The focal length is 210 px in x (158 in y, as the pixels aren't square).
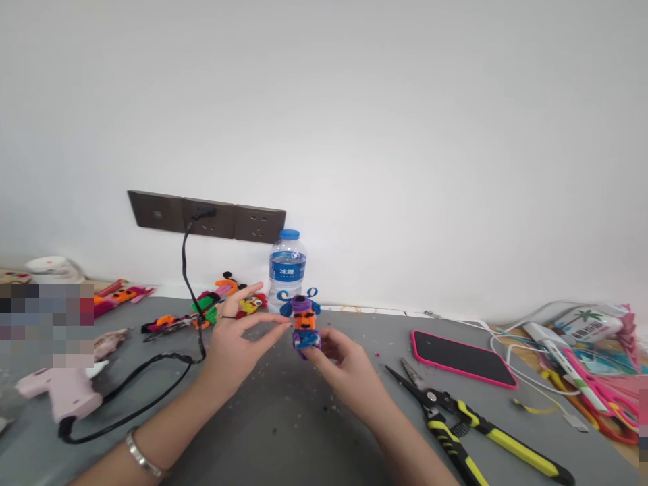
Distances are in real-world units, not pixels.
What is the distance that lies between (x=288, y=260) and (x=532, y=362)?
0.520 m

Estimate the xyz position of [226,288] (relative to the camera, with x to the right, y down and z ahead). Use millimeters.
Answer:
(-200, 122, 411)

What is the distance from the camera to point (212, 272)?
0.420 metres

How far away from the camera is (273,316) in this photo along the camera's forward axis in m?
0.262

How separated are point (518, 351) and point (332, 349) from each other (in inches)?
15.29

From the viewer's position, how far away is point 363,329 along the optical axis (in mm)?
412

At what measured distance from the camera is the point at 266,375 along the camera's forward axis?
292mm

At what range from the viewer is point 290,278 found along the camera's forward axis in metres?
0.357

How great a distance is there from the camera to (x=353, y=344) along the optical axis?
0.856 ft

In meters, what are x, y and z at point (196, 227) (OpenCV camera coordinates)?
(-0.222, -0.037, 0.349)

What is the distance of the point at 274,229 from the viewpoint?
1.155ft

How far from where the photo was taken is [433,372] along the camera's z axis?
0.349 meters

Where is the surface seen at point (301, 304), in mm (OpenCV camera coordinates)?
(-32, 109, 276)

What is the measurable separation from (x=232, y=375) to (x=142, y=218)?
0.342 metres

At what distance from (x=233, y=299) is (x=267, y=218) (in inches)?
6.76

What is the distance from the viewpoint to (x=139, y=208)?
322 millimetres
